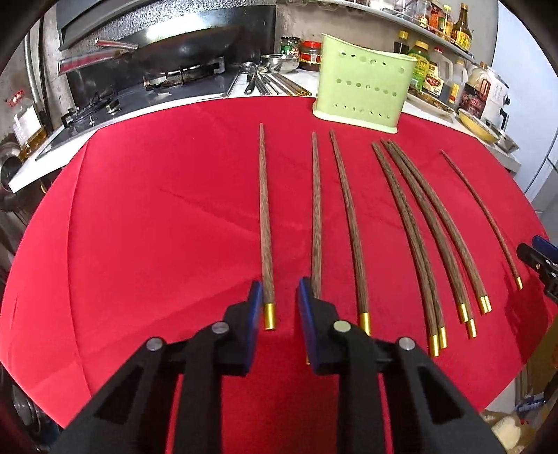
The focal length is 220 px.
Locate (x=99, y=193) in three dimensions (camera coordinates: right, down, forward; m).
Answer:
(-0.213, -0.050, 0.187)

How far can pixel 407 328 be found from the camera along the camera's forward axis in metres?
0.117

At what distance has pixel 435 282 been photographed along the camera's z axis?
136 millimetres

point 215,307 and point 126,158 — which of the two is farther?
point 126,158

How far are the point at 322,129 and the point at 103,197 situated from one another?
0.290 metres

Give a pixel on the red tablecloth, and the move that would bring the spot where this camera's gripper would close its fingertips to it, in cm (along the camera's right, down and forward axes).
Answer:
[140,227], offset (-12.0, -4.2, 2.9)

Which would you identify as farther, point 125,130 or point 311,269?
point 125,130

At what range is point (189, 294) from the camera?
5.08 inches

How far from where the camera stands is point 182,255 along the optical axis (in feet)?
0.480

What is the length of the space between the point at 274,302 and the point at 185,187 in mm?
137

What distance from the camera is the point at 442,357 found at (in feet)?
0.330

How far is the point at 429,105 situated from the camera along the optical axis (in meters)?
0.404

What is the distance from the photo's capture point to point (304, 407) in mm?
91

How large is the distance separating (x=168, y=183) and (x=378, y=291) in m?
0.210

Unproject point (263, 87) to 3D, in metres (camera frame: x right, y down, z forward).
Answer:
(-0.033, -0.328, 0.396)

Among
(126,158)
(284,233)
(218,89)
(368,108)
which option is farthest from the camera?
(218,89)

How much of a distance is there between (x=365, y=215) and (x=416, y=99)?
0.541 meters

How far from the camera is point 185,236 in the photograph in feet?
0.511

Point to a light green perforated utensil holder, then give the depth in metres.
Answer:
(363,94), 0.244 metres

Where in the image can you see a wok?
(188, 42)
